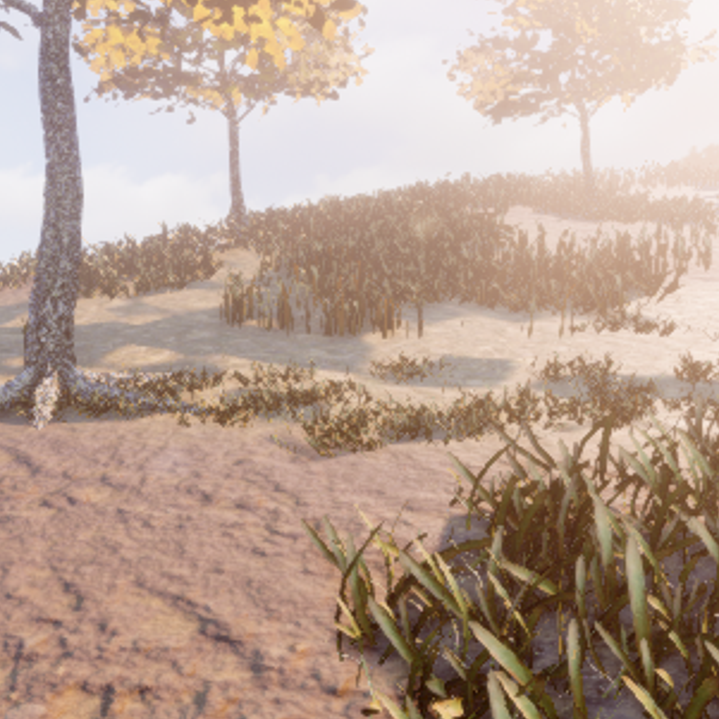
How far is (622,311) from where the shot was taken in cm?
1682

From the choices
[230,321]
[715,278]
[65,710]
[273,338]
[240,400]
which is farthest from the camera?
[715,278]

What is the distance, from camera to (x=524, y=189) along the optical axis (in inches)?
1351

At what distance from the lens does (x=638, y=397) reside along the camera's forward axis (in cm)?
1069

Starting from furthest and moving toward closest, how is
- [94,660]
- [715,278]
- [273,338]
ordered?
[715,278], [273,338], [94,660]

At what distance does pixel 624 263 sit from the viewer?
68.9ft

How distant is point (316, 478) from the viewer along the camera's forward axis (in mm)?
8402

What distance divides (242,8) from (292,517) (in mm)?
15579

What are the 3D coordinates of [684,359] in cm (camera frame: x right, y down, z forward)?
(538, -4, 1314)

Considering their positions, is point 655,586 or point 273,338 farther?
point 273,338

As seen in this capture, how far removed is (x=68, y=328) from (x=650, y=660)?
33.3ft

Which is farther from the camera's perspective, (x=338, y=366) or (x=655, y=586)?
(x=338, y=366)

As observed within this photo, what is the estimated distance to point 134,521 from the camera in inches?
284

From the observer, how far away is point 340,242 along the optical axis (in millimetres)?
25477

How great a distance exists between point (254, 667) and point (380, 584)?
4.68ft

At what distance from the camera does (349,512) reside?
745 centimetres

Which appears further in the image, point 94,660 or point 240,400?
point 240,400

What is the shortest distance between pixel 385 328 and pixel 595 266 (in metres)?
7.99

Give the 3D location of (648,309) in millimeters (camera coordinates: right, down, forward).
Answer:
(6589, -1204, 17991)

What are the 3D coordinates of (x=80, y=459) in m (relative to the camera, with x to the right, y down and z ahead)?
(-3.41, 1.20, 9.15)

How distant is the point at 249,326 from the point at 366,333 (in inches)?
117

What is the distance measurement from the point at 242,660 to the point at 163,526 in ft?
8.15

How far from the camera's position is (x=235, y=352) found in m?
15.3
